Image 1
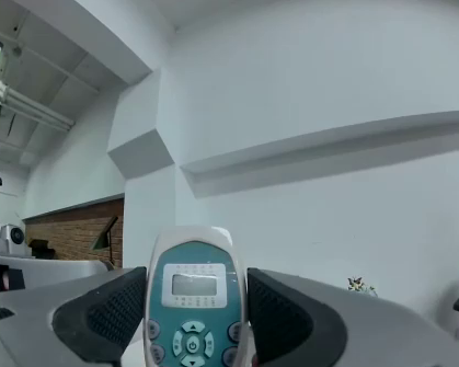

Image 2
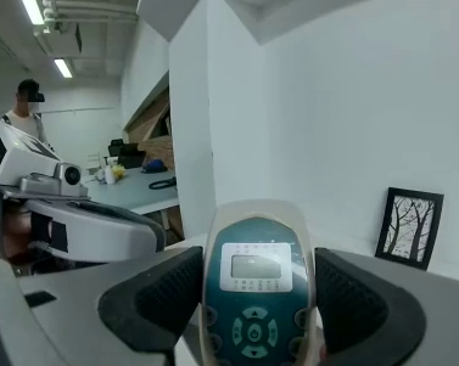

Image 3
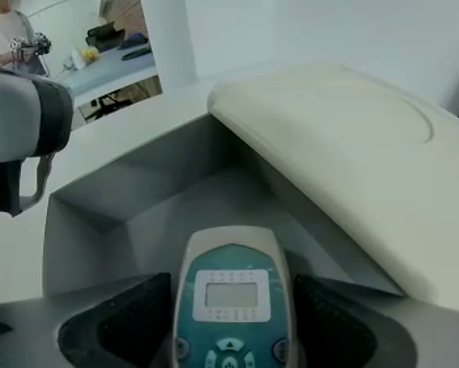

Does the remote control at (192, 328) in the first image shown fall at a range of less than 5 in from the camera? Yes
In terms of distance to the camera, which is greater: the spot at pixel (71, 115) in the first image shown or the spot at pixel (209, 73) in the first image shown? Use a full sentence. Between the spot at pixel (71, 115) in the first image shown and the spot at pixel (209, 73) in the first image shown, the greater distance from the camera belongs to the spot at pixel (71, 115) in the first image shown.
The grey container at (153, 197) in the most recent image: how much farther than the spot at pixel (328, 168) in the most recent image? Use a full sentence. Seen from the camera, the grey container at (153, 197) in the most recent image lies further off than the spot at pixel (328, 168) in the most recent image by about 3.0 in.
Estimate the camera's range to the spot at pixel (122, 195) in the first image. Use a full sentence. The depth of the spot at pixel (122, 195) in the first image is 41.5 in.
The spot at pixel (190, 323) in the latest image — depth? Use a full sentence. From the lens, the spot at pixel (190, 323) in the latest image is about 2.9 in away.
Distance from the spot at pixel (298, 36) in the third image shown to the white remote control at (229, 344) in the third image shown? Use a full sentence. Going straight from the white remote control at (229, 344) in the third image shown to the spot at pixel (298, 36) in the third image shown covers 18.6 in.
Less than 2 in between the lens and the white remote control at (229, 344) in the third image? No
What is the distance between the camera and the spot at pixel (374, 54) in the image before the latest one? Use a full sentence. The camera is separated from the spot at pixel (374, 54) in the image before the latest one by 10.3 in.
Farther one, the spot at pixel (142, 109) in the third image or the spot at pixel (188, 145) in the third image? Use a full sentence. Of the spot at pixel (142, 109) in the third image and the spot at pixel (188, 145) in the third image, the more remote from the camera is the spot at pixel (142, 109) in the third image.
